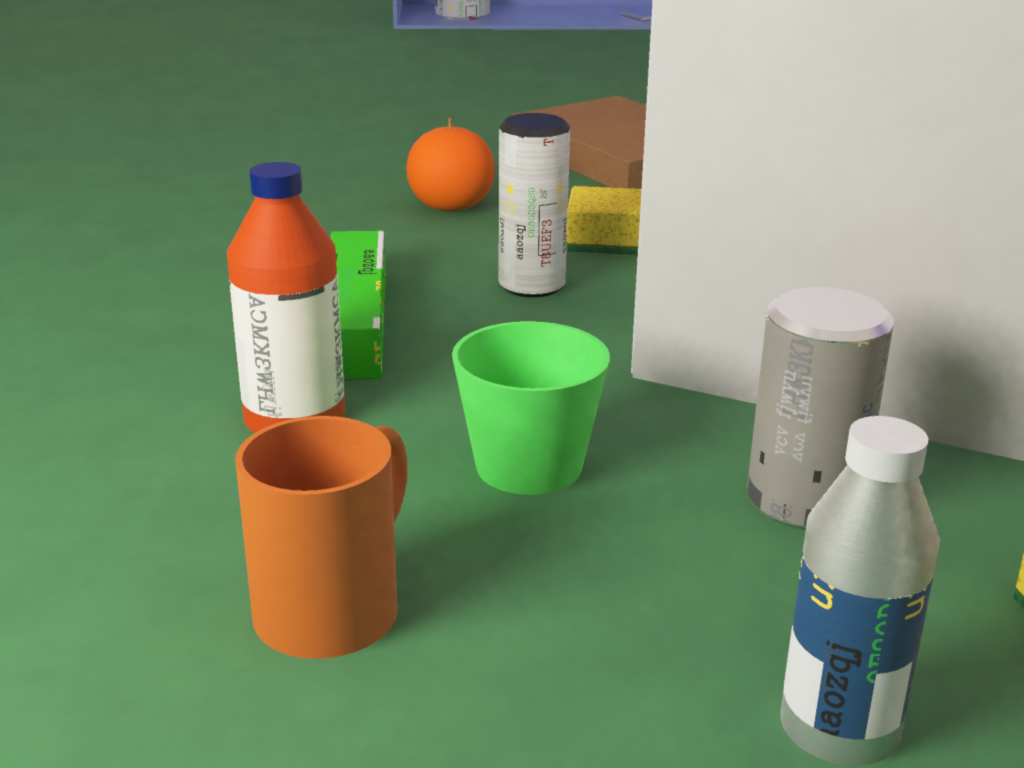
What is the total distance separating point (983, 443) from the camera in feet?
2.561

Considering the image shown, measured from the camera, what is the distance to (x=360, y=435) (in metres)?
0.621

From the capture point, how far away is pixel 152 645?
61.2 cm

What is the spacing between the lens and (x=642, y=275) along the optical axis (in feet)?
2.733

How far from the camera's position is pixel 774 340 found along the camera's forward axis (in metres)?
0.670

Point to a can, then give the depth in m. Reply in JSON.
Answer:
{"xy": [533, 203], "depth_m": 0.950}

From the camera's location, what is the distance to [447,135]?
3.699 ft

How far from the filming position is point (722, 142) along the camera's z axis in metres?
0.772

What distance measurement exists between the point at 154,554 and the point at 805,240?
0.423m

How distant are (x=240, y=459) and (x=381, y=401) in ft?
0.825

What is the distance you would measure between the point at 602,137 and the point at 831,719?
825mm

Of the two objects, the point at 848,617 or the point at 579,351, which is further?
the point at 579,351

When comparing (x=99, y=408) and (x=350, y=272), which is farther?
(x=350, y=272)

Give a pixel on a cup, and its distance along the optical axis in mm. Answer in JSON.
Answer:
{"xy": [530, 420], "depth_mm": 701}

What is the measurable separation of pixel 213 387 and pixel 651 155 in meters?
0.327

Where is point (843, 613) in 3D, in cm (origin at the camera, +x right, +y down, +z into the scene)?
(13.4, 9.3, 51.2)

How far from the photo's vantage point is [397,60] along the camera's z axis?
168.8 cm

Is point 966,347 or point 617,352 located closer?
point 966,347

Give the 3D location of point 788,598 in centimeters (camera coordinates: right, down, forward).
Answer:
(14.2, 11.0, 64.9)
